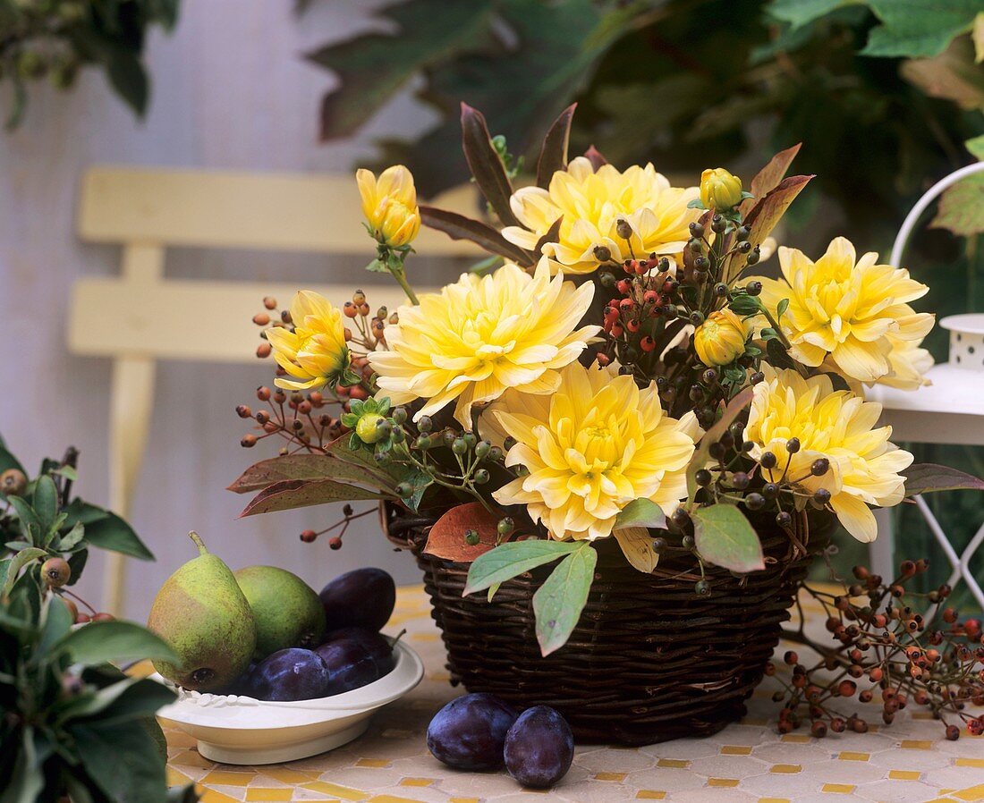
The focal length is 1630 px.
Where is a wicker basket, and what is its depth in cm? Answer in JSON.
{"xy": [623, 637], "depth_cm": 92.8}
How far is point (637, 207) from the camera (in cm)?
96.8
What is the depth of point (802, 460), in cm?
89.2
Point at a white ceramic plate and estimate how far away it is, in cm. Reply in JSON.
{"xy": [285, 721], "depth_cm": 92.1}
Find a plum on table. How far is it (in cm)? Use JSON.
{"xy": [470, 732], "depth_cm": 92.6}
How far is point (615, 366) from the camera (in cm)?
93.7
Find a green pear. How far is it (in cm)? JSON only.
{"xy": [204, 623], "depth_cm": 91.1}
